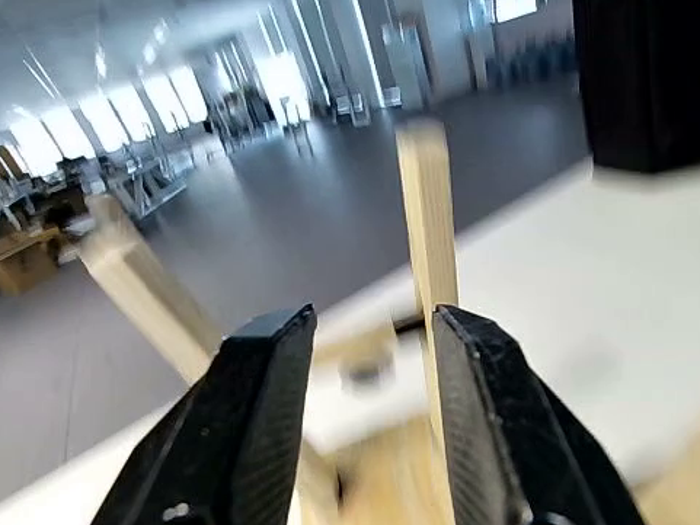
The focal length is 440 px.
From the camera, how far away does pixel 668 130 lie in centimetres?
54.3

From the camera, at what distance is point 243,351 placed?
0.072 metres

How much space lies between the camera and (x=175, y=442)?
0.060 metres

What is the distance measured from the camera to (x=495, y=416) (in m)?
0.058

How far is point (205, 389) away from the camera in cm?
6.6

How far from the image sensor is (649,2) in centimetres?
49.6

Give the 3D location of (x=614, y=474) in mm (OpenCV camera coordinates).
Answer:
(34, 28, 53)

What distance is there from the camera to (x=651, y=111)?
548 mm

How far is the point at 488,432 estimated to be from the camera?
0.057 metres

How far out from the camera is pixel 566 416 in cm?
5.7
